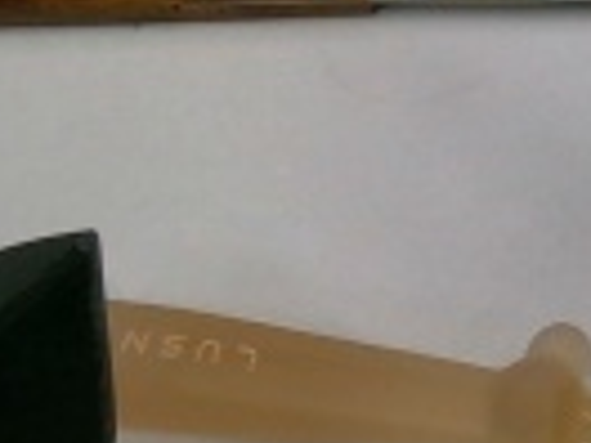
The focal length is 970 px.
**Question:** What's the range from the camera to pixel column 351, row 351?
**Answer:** I'd estimate 134 millimetres.

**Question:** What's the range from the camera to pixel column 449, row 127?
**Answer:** I'd estimate 167 millimetres.

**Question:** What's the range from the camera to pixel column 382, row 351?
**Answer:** I'd estimate 134 millimetres.

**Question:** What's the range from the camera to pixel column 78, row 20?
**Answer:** I'd estimate 209 millimetres.

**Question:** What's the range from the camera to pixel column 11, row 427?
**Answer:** I'd estimate 80 millimetres.

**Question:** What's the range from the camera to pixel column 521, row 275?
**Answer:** I'd estimate 145 millimetres.

